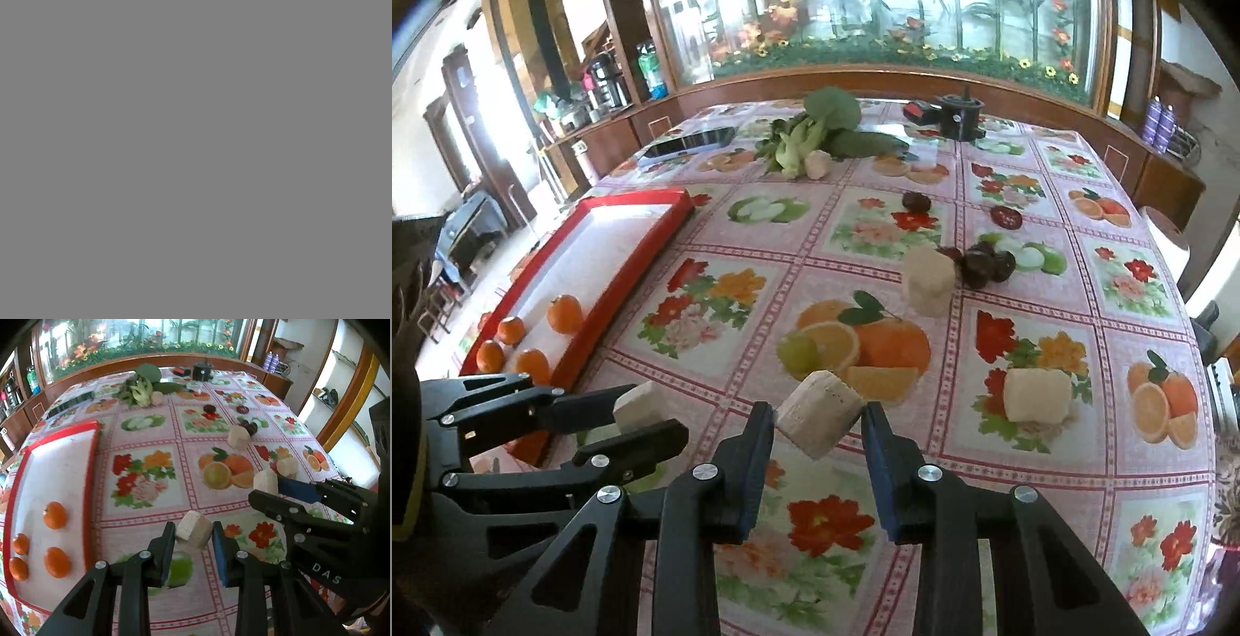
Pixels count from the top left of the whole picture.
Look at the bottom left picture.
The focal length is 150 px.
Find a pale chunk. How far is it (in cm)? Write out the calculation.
Pixel: (194, 532)
Edge pixels: (188, 546), (200, 513)
Apparent size = sqrt((200 - 188)^2 + (546 - 513)^2) = 35 px
Real size: about 2.6 cm
Distance from the camera = focal length * real size / apparent size = 150 * 2.6 / 35 = 11.1 cm
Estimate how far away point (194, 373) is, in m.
0.40
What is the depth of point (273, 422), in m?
0.32
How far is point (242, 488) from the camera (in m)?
0.20
